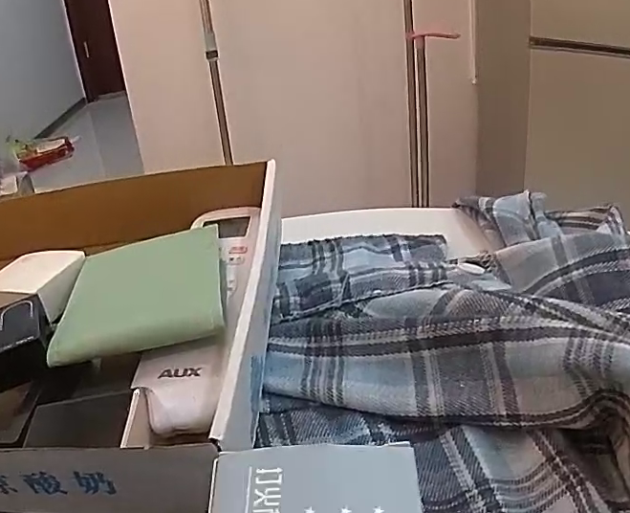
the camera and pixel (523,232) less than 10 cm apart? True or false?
false

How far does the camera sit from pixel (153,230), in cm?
The depth is 31.8 cm.

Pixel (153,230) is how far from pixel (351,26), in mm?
Approximately 1296 mm.

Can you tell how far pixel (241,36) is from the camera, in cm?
Approximately 147.4 cm.

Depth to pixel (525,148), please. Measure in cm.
That's 113.7 cm.

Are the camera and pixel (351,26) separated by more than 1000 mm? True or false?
true

